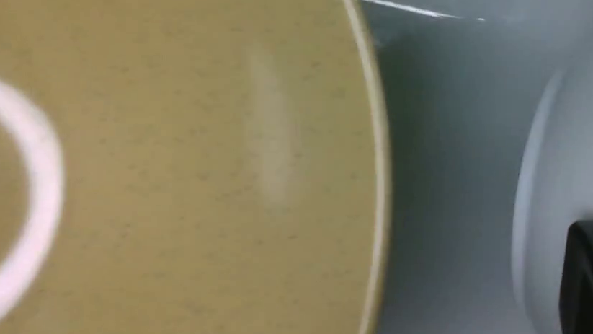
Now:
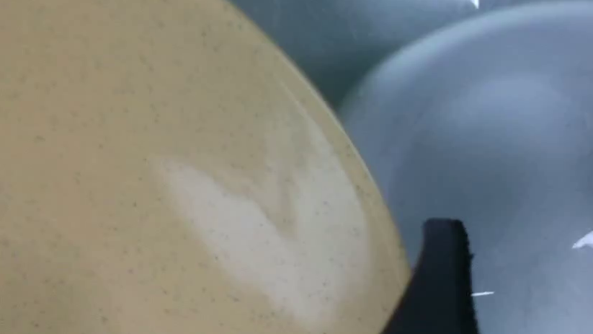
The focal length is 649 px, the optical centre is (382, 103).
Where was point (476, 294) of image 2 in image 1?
on the gripper
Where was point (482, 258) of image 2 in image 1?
on the gripper
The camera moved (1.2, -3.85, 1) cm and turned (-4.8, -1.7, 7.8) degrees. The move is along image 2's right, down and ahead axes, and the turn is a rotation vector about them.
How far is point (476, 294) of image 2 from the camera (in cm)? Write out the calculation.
Match in image 1: it moves with the camera, so can't triangulate
Depth ≈ 8.8 cm
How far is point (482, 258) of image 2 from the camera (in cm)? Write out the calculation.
Match in image 1: it moves with the camera, so can't triangulate
Depth ≈ 9.7 cm
